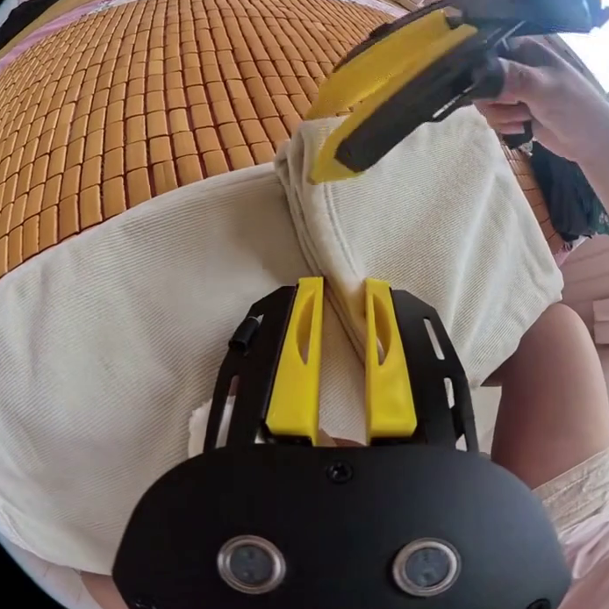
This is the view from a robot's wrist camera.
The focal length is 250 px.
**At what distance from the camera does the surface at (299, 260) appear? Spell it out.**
one hundred sixty-two millimetres

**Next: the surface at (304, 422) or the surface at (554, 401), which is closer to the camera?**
the surface at (304, 422)

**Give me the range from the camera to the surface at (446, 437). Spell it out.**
fifty-five millimetres

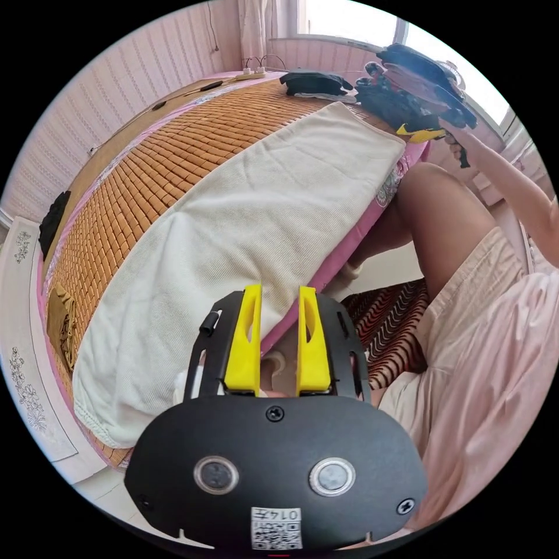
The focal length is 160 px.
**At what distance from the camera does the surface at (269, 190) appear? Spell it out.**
two hundred nineteen millimetres

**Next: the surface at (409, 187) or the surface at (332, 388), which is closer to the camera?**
the surface at (332, 388)

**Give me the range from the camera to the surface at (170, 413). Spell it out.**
forty-one millimetres

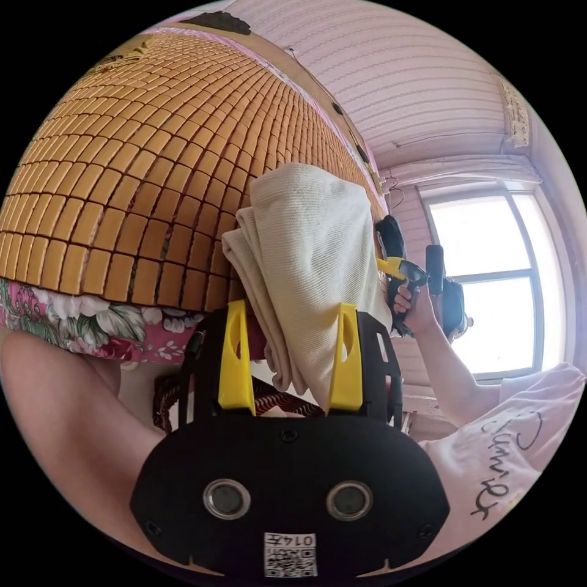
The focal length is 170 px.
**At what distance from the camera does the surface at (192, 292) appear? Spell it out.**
one hundred forty millimetres

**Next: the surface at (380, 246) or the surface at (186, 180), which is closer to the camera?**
the surface at (186, 180)

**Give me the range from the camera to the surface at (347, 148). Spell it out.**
six hundred eleven millimetres

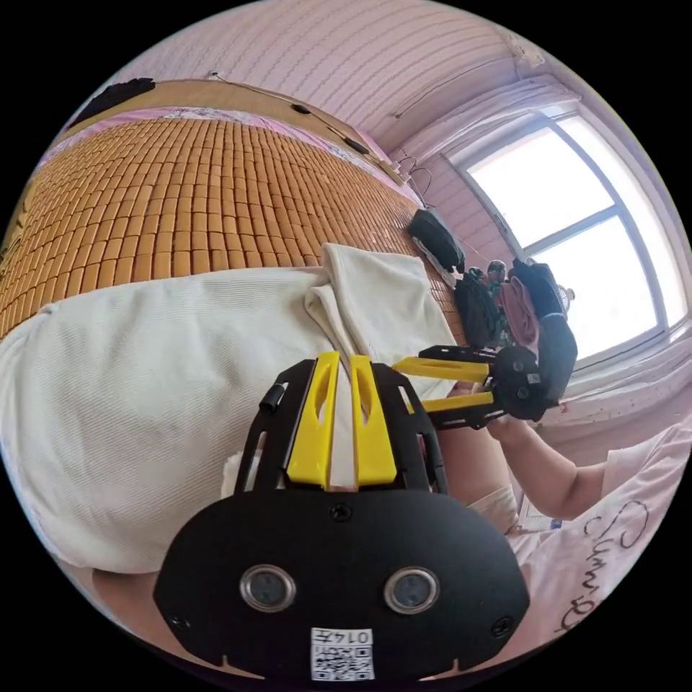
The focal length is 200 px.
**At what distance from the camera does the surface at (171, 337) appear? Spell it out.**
one hundred twenty-one millimetres

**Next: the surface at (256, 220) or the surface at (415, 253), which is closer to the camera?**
the surface at (256, 220)

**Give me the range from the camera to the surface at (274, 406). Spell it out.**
eighty-one millimetres

